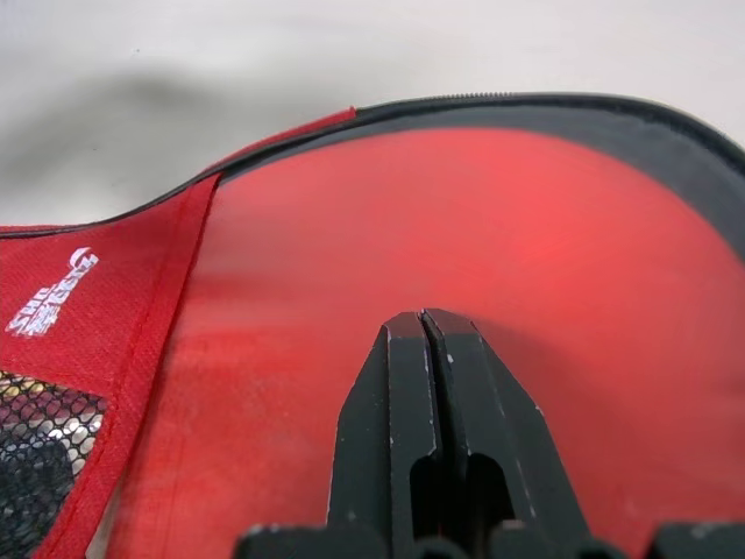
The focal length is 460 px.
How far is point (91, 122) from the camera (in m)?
0.246
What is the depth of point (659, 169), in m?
0.121
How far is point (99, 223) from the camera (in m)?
0.152
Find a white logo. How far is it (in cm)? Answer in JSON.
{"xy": [54, 292], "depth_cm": 12.9}
